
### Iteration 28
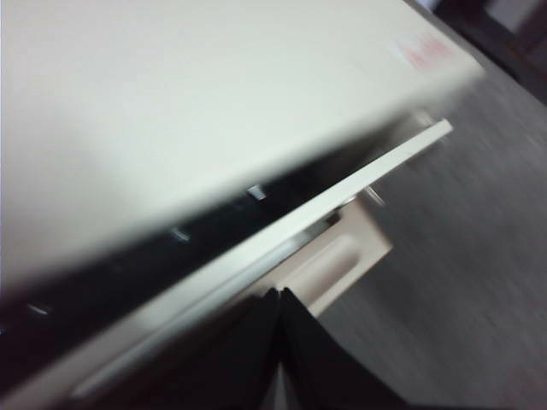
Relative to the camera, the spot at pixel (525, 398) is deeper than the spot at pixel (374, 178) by 20.1 cm.
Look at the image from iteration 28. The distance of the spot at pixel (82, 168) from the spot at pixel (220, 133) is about 4.4 cm.
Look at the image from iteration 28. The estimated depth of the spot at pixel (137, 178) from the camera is 11.1 cm.

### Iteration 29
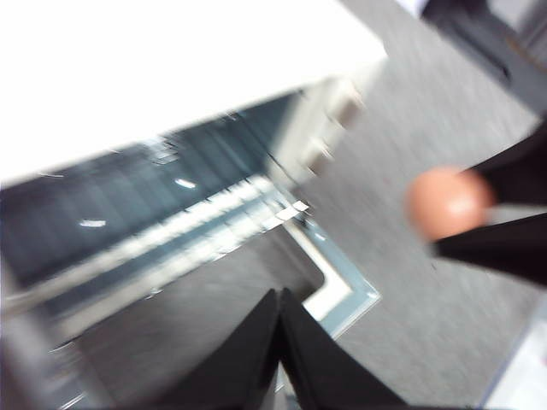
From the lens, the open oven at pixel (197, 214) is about 42.3 cm away.
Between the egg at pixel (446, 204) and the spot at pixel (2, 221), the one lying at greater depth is the spot at pixel (2, 221).
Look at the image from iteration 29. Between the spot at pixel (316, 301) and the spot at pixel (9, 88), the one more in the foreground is the spot at pixel (9, 88).

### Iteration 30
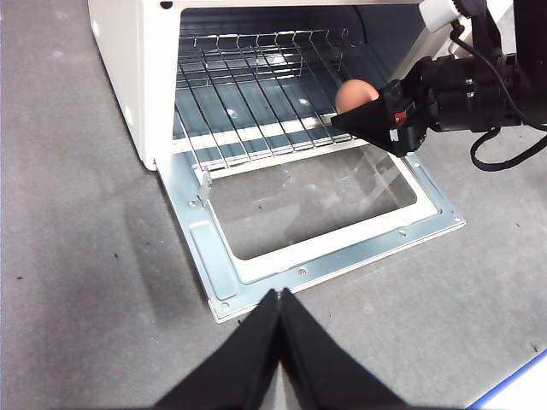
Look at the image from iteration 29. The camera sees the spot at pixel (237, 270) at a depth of 41.8 cm.
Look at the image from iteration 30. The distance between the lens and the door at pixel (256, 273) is 35.2 cm.
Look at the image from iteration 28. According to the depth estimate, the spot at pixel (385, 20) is 21.4 cm from the camera.
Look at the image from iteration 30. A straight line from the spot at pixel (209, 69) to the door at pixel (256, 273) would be 27.3 cm long.
